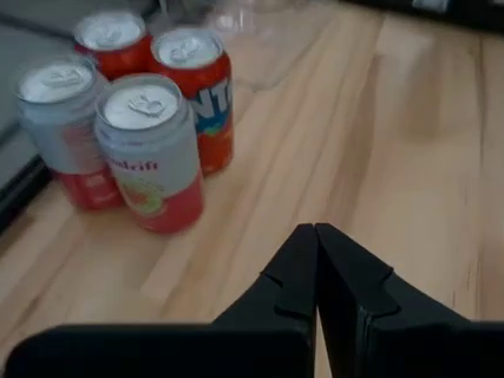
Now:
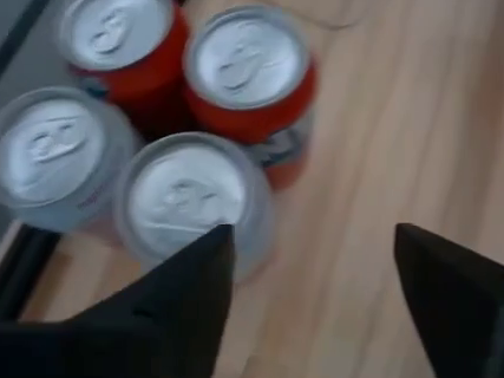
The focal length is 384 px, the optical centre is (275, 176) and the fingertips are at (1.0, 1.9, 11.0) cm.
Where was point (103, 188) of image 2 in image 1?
[87, 105]
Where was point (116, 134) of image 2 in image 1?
[100, 81]
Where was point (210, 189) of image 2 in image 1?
[159, 102]
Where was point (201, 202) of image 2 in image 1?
[152, 106]
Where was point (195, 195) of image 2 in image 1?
[149, 103]
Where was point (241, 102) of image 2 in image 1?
[182, 67]
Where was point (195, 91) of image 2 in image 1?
[156, 60]
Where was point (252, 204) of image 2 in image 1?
[181, 113]
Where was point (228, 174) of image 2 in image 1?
[171, 96]
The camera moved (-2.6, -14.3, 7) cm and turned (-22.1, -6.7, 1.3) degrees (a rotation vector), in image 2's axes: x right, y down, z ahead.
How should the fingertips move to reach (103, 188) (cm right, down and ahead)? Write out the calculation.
Same point in image 1: (87, 105)
Lens distortion: small
Without the rotation = (87, 105) rotated by (22.1, 6.7, -1.3) degrees = (112, -56)
Disparity in y = -56 - 188 = -244 px
Pixels from centre = -56 - 176 = -232 px
Depth = (focal length * move down - pixels from centre * move ahead) / disparity = (384 * (-14.3) - (-232) * 7) / (-244) = (-5491.2 - (-1624)) / (-244) = -3867.2 / (-244) = 15.8 cm
Right of the camera = (x - centre x) * depth / focal length = (103 - 275) * 15.8 / 384 = -7.1 cm
Down from the camera = (y - centre y) * depth / focal length = (188 - 176) * 15.8 / 384 = 0.5 cm
From the fingertips = (right, down, depth) - fingertips = (-7.1, 0.5, 15.8) - (1.0, 1.9, 11.0) = (-8.1, -1.4, 4.8) cm
Between the fingers? no
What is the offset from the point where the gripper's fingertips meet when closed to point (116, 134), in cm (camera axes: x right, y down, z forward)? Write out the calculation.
Same point in image 1: (100, 81)
Lens distortion: small
Without the rotation = (100, 81) rotated by (22.1, 6.7, -1.3) degrees = (121, -88)
Disparity in y = -88 - 134 = -222 px
Pixels from centre = -88 - 176 = -264 px
Depth = (focal length * move down - pixels from centre * move ahead) / disparity = (384 * (-14.3) - (-264) * 7) / (-222) = (-5491.2 - (-1848)) / (-222) = -3643.2 / (-222) = 16.4 cm
Right of the camera = (x - centre x) * depth / focal length = (116 - 275) * 16.4 / 384 = -6.8 cm
Down from the camera = (y - centre y) * depth / focal length = (134 - 176) * 16.4 / 384 = -1.8 cm
From the fingertips = (right, down, depth) - fingertips = (-6.8, -1.8, 16.4) - (1.0, 1.9, 11.0) = (-7.8, -3.7, 5.4) cm
Between the fingers? no
